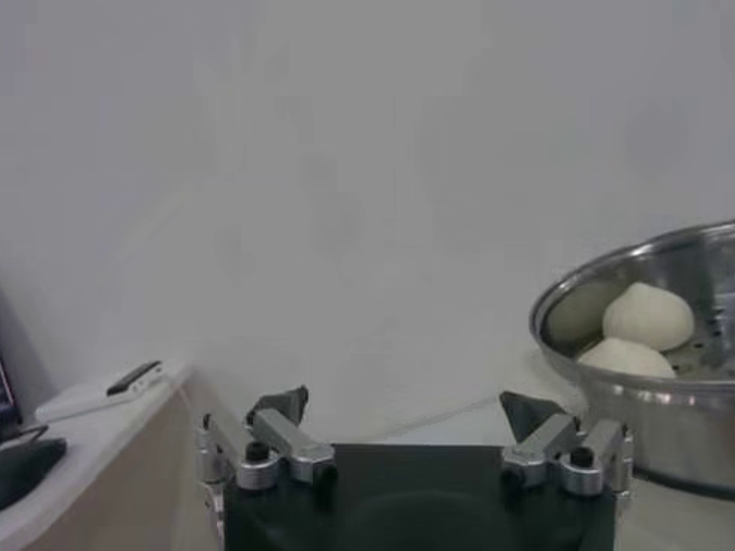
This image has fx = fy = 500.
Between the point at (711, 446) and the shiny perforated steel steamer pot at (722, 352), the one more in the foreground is the point at (711, 446).
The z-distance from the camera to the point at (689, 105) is 61.2 cm.
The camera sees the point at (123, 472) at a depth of 76.6 cm.
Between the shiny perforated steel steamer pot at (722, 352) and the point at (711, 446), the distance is 18.5 cm.
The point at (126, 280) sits 71.3 cm from the camera.
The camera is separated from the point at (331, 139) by 65.5 cm.
